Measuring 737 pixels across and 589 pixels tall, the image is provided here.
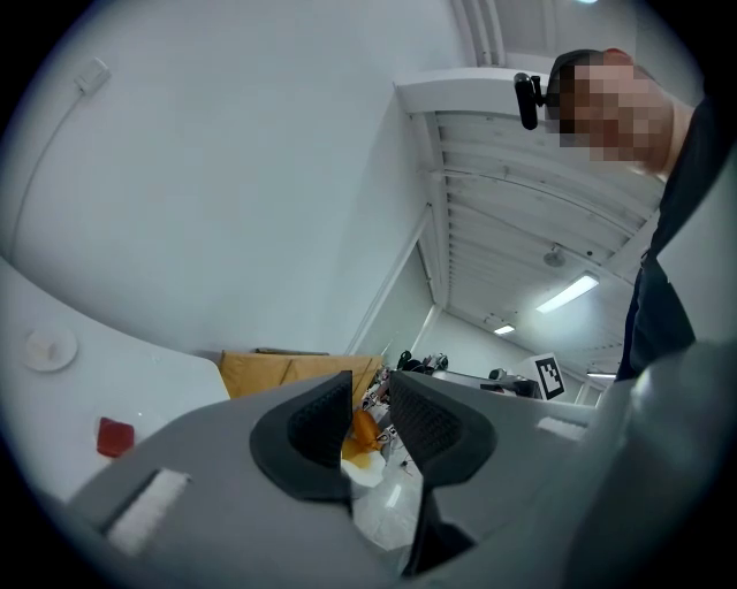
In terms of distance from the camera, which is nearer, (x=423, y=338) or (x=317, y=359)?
(x=317, y=359)

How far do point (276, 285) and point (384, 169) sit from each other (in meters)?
1.059

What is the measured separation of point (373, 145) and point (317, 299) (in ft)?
3.507

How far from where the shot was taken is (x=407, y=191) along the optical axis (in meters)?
1.447

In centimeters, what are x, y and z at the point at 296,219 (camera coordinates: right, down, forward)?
(-34.9, -33.8, 73.9)

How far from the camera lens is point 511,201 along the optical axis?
115.9cm

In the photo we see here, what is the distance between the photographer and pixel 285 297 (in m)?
0.838

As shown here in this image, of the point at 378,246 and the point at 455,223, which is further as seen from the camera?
the point at 455,223

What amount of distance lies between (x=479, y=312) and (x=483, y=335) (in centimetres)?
104.5

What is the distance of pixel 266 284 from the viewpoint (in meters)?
0.732

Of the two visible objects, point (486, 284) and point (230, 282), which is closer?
point (230, 282)

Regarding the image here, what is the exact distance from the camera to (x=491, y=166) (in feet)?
3.396

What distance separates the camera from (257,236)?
62.2cm

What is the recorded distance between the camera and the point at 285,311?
861 mm

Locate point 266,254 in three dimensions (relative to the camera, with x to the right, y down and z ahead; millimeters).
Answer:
(-458, -160, 684)

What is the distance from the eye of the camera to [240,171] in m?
0.475

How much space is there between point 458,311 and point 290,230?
3.760 metres
